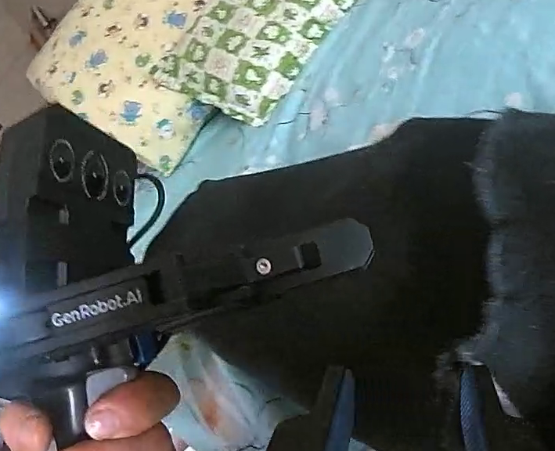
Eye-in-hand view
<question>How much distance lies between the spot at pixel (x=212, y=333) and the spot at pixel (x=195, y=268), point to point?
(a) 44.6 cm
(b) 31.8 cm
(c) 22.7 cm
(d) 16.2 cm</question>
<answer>d</answer>
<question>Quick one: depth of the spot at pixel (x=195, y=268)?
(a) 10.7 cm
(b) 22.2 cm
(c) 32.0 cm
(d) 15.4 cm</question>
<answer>d</answer>
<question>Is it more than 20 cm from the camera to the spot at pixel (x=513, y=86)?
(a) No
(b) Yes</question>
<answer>b</answer>
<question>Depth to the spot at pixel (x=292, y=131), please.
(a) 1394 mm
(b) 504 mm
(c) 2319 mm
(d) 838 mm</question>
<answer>b</answer>
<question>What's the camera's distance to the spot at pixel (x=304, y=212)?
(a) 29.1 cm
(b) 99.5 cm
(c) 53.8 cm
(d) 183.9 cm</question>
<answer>a</answer>
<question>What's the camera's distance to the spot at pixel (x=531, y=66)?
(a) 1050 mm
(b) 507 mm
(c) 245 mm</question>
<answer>c</answer>
